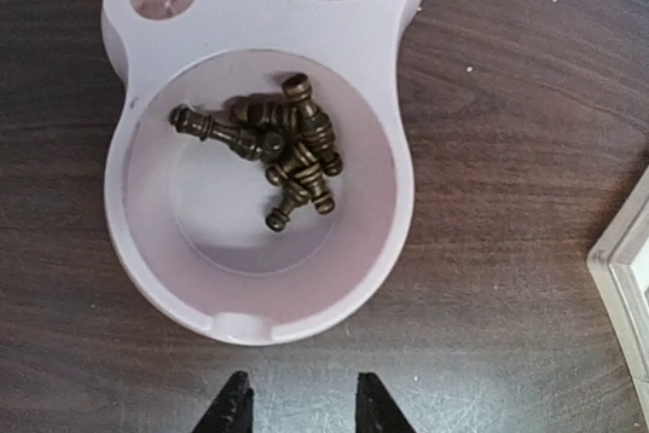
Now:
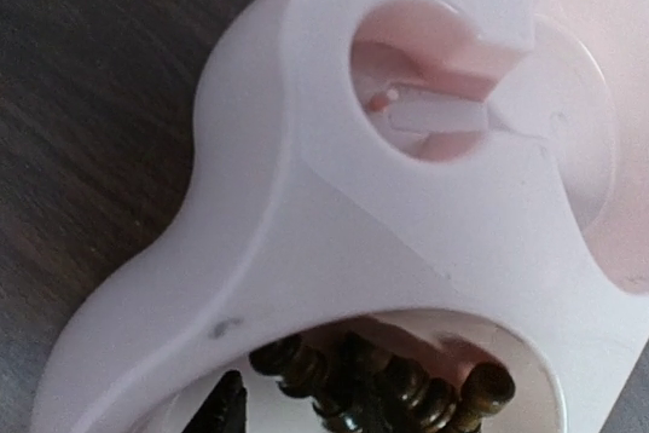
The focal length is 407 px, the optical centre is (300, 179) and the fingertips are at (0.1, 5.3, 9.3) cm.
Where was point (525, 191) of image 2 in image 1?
out of view
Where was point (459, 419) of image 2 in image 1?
[301, 112]
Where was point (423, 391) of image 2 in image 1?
[274, 111]
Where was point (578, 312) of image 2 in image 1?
[301, 22]
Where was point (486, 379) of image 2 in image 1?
[288, 82]
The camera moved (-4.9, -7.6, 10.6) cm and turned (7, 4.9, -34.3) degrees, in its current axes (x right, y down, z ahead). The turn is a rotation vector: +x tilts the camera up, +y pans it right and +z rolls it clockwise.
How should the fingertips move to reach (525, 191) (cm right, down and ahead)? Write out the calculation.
Same point in image 1: out of view, so can't triangulate
Estimated depth ≈ 7.9 cm
Right of the camera ≈ 4.8 cm
Down from the camera ≈ 0.3 cm
From the fingertips = (right, down, depth) − fingertips = (4.8, 0.3, 7.9) − (0.1, 5.3, 9.3) = (4.7, -5.0, -1.4) cm
Between the fingers? no
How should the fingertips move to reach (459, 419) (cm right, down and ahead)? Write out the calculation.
Same point in image 1: (301, 112)
Lens distortion: too large to triangulate
Estimated depth ≈ 9.3 cm
Right of the camera ≈ 4.4 cm
Down from the camera ≈ 6.6 cm
From the fingertips = (right, down, depth) − fingertips = (4.4, 6.6, 9.3) − (0.1, 5.3, 9.3) = (4.3, 1.3, 0.0) cm
Between the fingers? maybe
